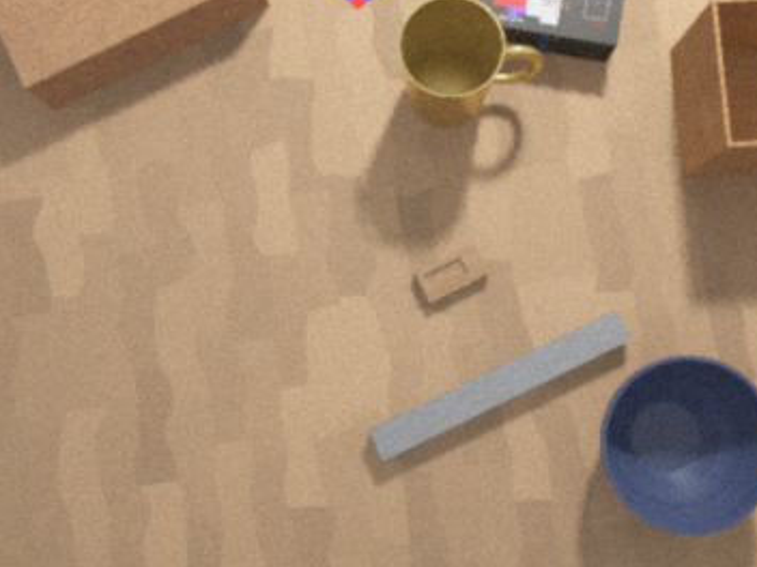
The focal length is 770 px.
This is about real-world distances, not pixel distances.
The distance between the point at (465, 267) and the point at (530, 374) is 12.0 cm.
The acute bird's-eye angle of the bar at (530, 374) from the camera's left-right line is 26 deg.
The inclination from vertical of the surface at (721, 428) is 42 deg.
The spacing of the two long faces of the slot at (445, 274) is 1.7 cm.
